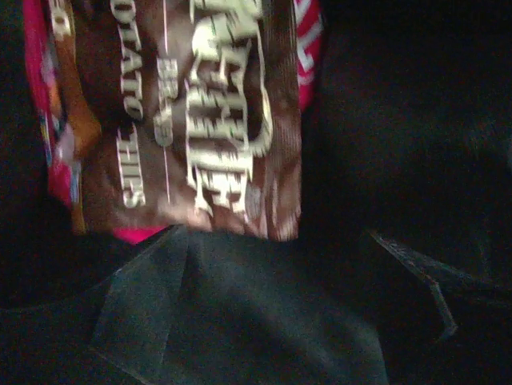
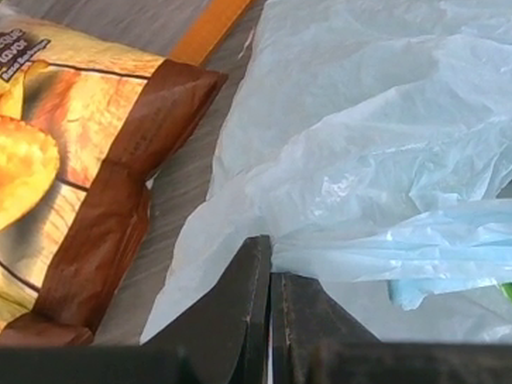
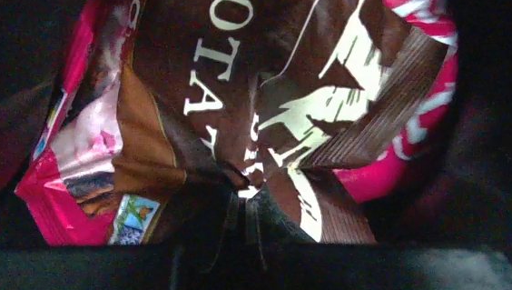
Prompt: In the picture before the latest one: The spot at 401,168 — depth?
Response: 0.146 m

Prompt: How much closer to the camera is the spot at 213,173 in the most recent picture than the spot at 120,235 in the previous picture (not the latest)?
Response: 0.222 m

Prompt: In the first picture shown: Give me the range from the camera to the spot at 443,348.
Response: 0.076 m

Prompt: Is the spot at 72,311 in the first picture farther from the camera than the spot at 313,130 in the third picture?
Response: No

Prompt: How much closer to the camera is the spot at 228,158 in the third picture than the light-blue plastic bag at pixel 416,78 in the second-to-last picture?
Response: 0.040 m

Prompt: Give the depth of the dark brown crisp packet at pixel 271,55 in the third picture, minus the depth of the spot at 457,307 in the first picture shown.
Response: 0.045 m

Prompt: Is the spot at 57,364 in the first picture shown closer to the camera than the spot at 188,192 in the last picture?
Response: Yes

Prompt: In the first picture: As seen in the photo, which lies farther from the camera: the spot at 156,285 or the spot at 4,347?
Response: The spot at 156,285

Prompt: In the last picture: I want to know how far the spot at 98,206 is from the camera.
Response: 0.224 m

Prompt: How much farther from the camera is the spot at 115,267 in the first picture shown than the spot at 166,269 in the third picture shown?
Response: 0.066 m

